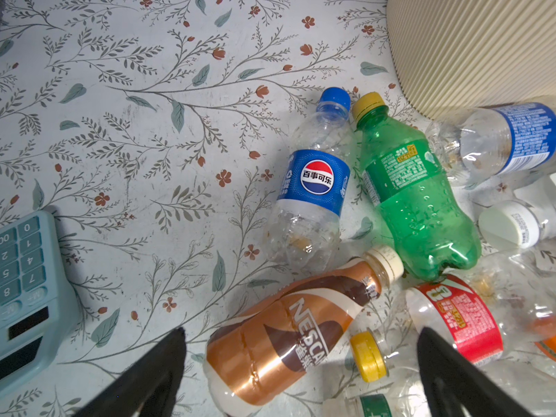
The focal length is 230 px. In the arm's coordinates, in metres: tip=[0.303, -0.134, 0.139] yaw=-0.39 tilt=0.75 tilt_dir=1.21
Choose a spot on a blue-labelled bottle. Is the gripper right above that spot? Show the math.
Blue-labelled bottle: at (301, 233)
Spot straight below the gripper: (300, 318)
Error right in the picture ≈ 0.000 m
Error up in the picture ≈ 0.054 m
Picture right, in the arm's axes = (cos(yaw), sin(yaw)) = (cos(-0.39), sin(-0.39)) = (0.925, -0.380)
Picture up, in the arm's axes = (-sin(yaw), cos(yaw)) = (0.380, 0.925)
Move = error right × picture right + error up × picture up = 0.000 × (0.925, -0.380) + 0.054 × (0.380, 0.925) = (0.021, 0.050) m
New position = tip + move = (0.303, -0.134) + (0.021, 0.050) = (0.324, -0.084) m
Length of the move = √(0.021² + 0.050²) = 0.054 m
Lined up (within 0.02 m)? 0.054 ≥ 0.02, so no
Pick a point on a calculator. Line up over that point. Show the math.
Calculator: at (23, 313)
Spot straight below the gripper: (300, 318)
Error right in the picture ≈ -0.232 m
Error up in the picture ≈ 0.000 m
Picture right, in the arm's axes = (cos(yaw), sin(yaw)) = (cos(-0.39), sin(-0.39)) = (0.925, -0.380)
Picture up, in the arm's axes = (-sin(yaw), cos(yaw)) = (0.380, 0.925)
Move = error right × picture right + error up × picture up = -0.232 × (0.925, -0.380) + 0.000 × (0.380, 0.925) = (-0.215, 0.088) m
New position = tip + move = (0.303, -0.134) + (-0.215, 0.088) = (0.088, -0.046) m
Length of the move = √((-0.215)² + 0.088²) = 0.232 m
Lined up to begin with (within 0.02 m)? 0.232 ≥ 0.02, so no
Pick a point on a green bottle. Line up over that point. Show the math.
Green bottle: at (435, 235)
Spot straight below the gripper: (300, 318)
Error right in the picture ≈ 0.101 m
Error up in the picture ≈ 0.054 m
Picture right, in the arm's axes = (cos(yaw), sin(yaw)) = (cos(-0.39), sin(-0.39)) = (0.925, -0.380)
Picture up, in the arm's axes = (-sin(yaw), cos(yaw)) = (0.380, 0.925)
Move = error right × picture right + error up × picture up = 0.101 × (0.925, -0.380) + 0.054 × (0.380, 0.925) = (0.114, 0.012) m
New position = tip + move = (0.303, -0.134) + (0.114, 0.012) = (0.417, -0.122) m
Length of the move = √(0.114² + 0.012²) = 0.115 m
Lined up to begin with (within 0.02 m)? 0.115 ≥ 0.02, so no
